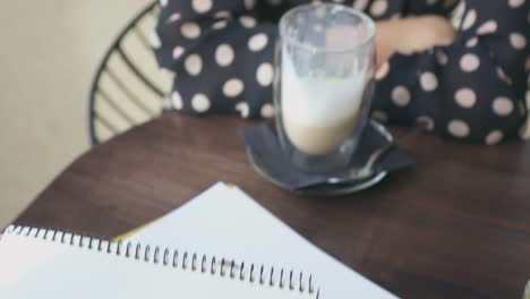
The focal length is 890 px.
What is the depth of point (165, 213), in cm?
74.9
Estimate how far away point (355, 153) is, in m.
0.819
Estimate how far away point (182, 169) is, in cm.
80.3
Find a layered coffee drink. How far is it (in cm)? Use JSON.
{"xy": [318, 109], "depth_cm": 77.7}
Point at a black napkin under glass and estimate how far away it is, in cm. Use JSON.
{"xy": [298, 176], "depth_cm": 78.6}
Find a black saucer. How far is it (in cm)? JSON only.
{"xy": [328, 186], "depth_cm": 77.3}
